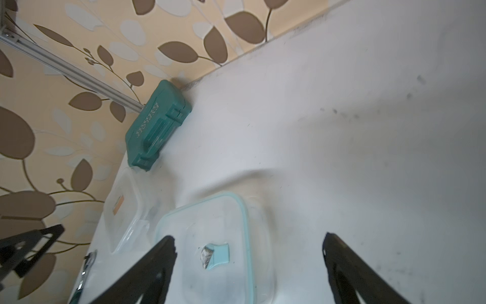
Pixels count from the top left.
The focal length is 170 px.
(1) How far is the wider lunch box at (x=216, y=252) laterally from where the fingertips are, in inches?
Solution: 1.9 in left
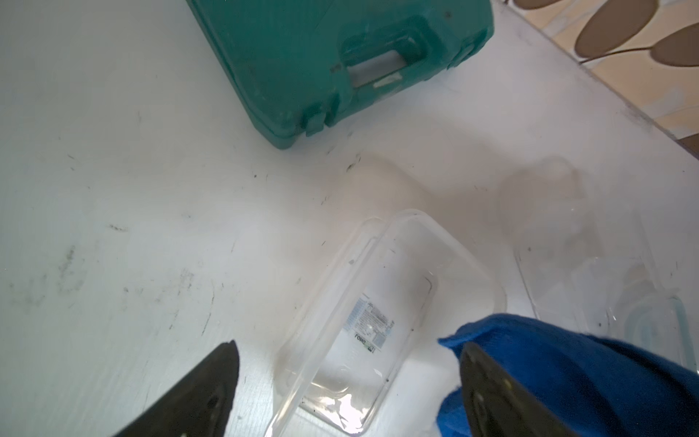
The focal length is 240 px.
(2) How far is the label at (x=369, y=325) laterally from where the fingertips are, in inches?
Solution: 0.7 in right
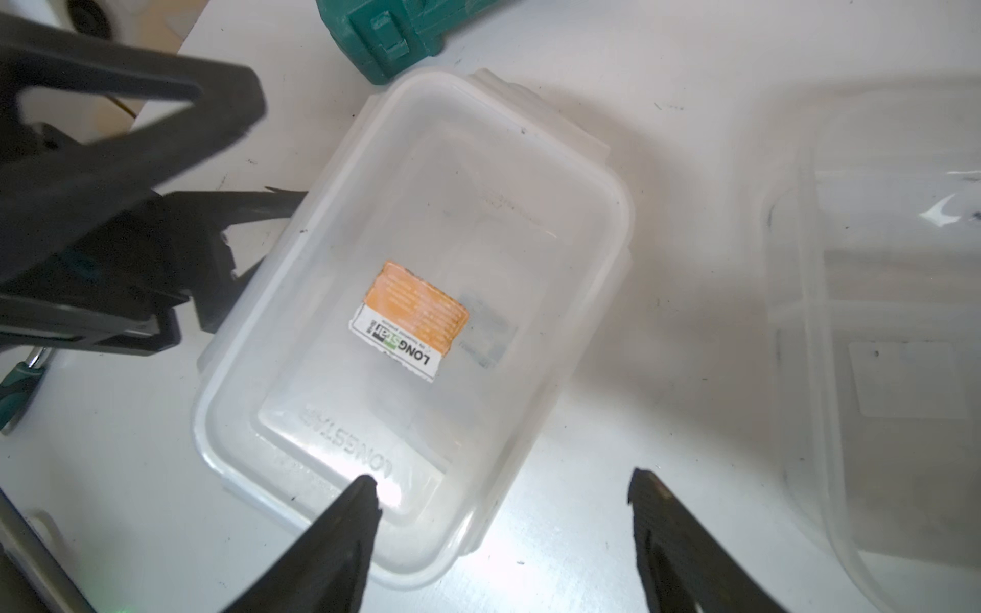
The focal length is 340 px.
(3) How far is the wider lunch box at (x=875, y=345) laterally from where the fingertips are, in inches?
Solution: 7.8 in right
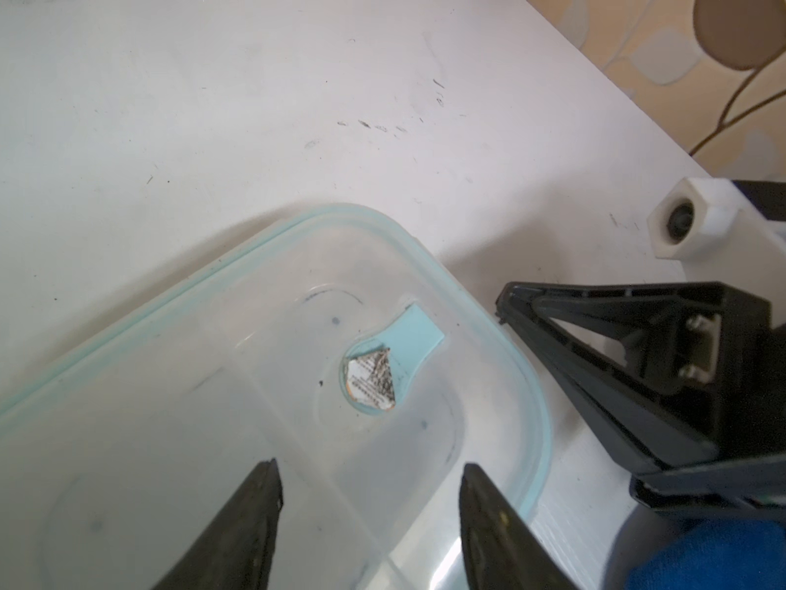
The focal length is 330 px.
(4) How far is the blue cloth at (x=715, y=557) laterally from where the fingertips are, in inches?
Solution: 6.7 in right
